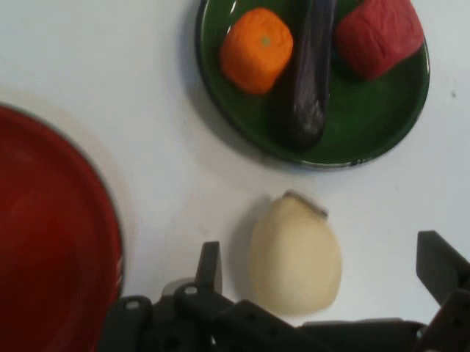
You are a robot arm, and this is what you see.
Width-wise, the yellow pear @ (295, 257) comes in at 3 in.
